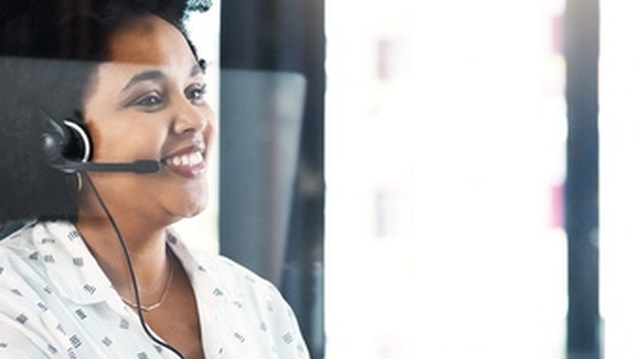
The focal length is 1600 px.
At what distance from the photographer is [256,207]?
3.04m

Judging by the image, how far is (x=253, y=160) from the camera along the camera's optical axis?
3034 mm

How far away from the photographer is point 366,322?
10.3 feet

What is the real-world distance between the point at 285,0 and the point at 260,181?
352 millimetres

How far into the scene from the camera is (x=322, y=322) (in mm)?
3121

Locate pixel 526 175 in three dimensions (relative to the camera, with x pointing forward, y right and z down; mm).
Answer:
(3338, 427, -8)

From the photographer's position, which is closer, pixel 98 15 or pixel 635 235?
pixel 98 15

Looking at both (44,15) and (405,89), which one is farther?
(405,89)

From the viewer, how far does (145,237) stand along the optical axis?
7.03 ft

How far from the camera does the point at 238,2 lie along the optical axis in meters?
3.03

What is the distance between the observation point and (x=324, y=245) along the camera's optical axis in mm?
3114

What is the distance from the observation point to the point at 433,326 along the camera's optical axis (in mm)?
3214

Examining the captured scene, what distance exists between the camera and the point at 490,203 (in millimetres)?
3302

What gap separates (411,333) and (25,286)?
1481 mm

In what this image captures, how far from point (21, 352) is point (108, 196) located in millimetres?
503

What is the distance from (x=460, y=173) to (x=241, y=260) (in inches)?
20.5

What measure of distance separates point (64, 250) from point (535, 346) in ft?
5.21

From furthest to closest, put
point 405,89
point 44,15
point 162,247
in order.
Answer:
point 405,89 → point 44,15 → point 162,247

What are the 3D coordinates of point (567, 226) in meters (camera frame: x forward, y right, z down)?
(3.39, 0.52, 0.10)

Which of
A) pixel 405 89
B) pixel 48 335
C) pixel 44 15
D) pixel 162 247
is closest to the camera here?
pixel 48 335

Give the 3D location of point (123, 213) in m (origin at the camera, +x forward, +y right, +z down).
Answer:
(2.16, -0.27, 0.05)

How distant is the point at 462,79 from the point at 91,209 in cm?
127
